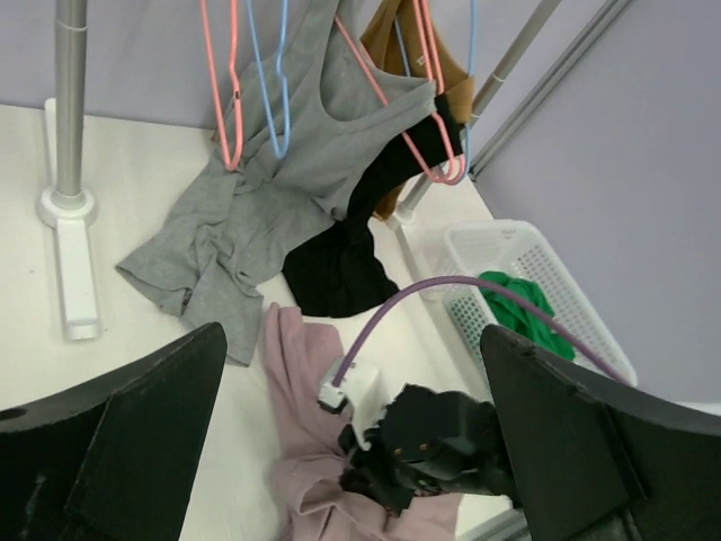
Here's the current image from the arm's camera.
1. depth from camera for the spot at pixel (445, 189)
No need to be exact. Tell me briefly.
Looks like 0.99m.
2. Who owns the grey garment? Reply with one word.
Unknown
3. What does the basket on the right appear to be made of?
It looks like it is made of plastic.
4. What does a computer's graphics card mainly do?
It processes and renders the images that are shown on a display.
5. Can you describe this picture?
A robot's wrist camera looks down at a clothes rack with pink and blue hangers, several pieces of clothing on a white surface, and a white basket holding something green.
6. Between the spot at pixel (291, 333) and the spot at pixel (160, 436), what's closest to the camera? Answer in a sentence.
The spot at pixel (160, 436) sits closer.
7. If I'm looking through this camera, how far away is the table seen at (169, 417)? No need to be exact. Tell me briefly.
Looks like 0.10m.
